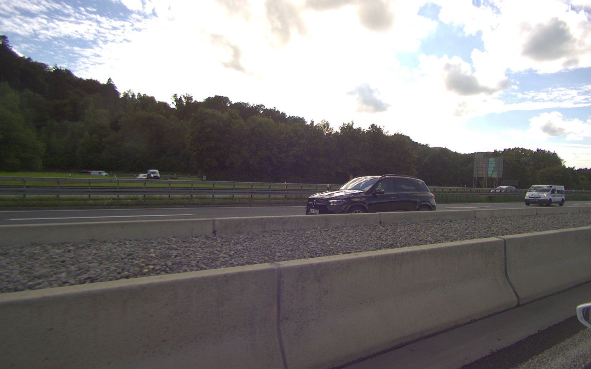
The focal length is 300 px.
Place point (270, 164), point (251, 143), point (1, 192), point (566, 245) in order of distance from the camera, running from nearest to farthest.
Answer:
point (566, 245) < point (1, 192) < point (251, 143) < point (270, 164)

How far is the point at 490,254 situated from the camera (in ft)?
13.4

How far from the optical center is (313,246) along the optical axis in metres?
4.00

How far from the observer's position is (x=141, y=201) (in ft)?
55.8

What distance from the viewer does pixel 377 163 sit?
5709cm

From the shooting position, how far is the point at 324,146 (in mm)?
56093

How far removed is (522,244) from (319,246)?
122 inches

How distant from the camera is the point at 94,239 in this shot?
153 inches

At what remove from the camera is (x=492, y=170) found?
65.0m

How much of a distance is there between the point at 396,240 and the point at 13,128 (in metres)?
78.5

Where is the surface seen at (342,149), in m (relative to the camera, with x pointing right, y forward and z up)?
(9.55, 64.72, 7.56)

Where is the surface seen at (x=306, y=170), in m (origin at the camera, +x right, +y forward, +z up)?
(1.66, 58.22, 3.02)

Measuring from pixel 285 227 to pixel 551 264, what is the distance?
4381 millimetres

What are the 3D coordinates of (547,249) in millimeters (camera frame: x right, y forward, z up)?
(4098, 4965, -987)

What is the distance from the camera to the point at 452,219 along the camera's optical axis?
7.14 metres

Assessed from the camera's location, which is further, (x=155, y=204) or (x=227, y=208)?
(x=155, y=204)

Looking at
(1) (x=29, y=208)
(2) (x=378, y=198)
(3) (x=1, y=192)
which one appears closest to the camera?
(2) (x=378, y=198)

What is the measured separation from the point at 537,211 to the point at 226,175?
1885 inches

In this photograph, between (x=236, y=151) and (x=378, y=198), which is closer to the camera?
(x=378, y=198)

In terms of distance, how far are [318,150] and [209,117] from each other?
1989cm

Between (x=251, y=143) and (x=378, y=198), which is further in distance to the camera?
(x=251, y=143)

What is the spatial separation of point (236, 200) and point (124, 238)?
15.7m

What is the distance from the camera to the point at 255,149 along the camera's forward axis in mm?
54247
